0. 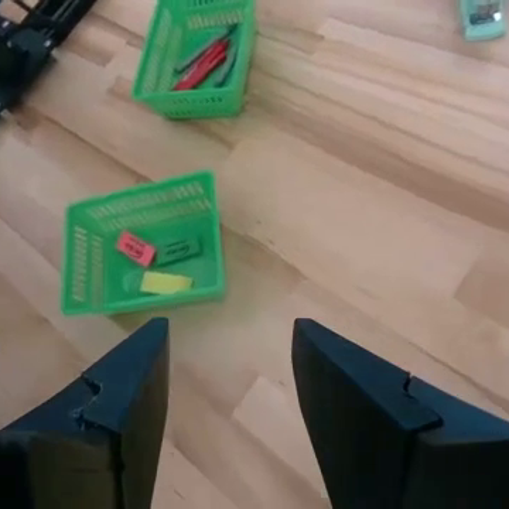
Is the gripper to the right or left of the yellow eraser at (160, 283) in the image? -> Right
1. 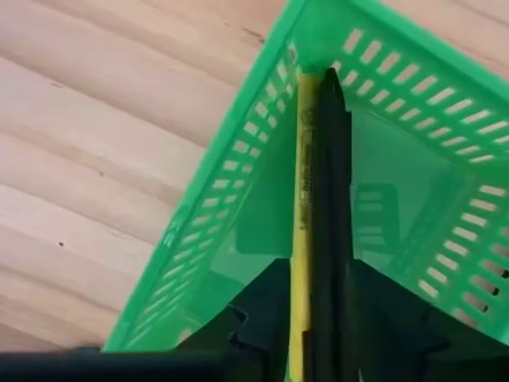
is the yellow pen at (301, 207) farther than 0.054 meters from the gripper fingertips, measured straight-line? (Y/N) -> N
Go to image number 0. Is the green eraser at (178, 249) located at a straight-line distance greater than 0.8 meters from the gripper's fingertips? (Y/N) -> N
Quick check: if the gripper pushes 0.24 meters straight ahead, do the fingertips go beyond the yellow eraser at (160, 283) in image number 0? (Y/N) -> N
